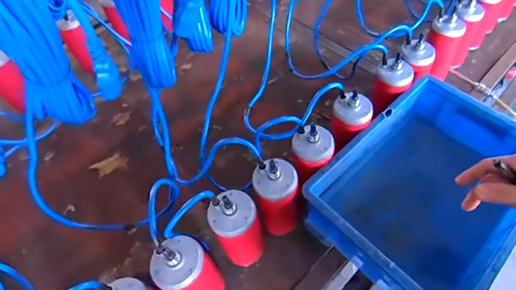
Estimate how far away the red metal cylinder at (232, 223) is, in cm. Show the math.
Edge pixels: (221, 193), (256, 262)
True span ≈ 13.6 cm
Span in the image = √((256 - 221)² + (262 - 193)²) = 77 px
Focal length ≈ 340 px
Distance from the camera = focal length × true span / span in the image = 340 × 13.6 / 77 = 60.1 cm
